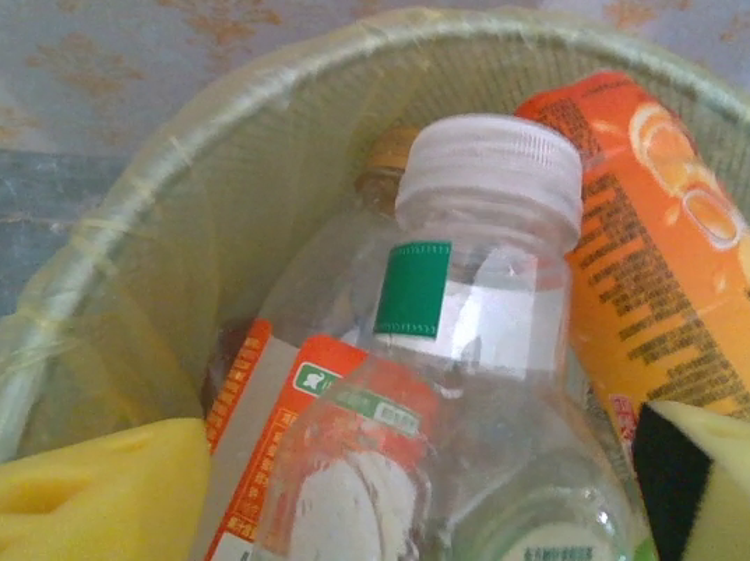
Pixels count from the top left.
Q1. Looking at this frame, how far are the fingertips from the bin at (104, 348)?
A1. ~2.6 inches

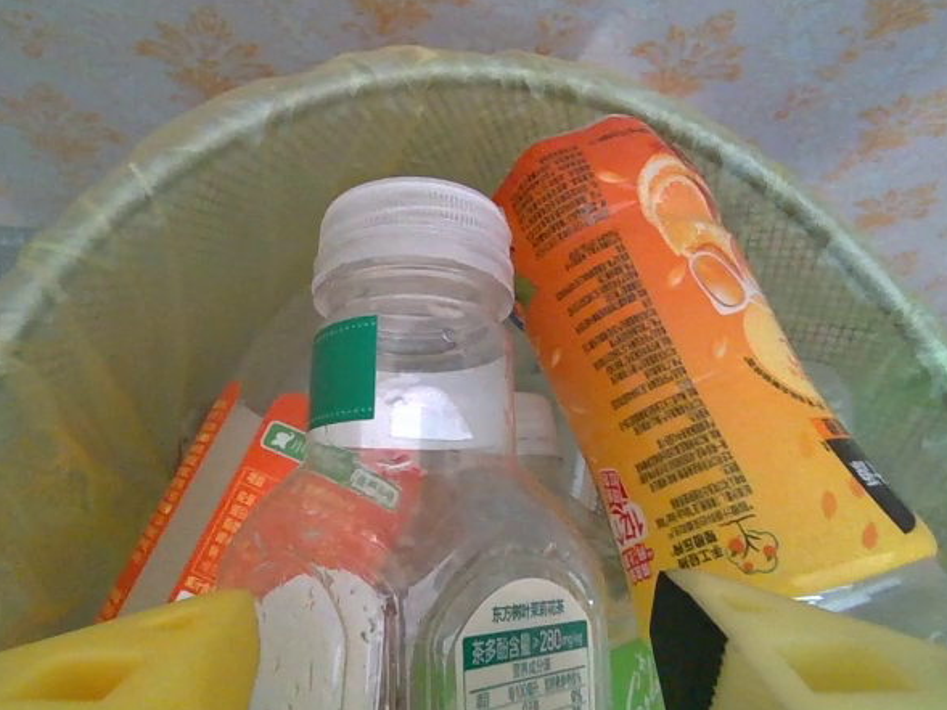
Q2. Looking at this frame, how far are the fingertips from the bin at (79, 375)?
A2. ~3.6 inches

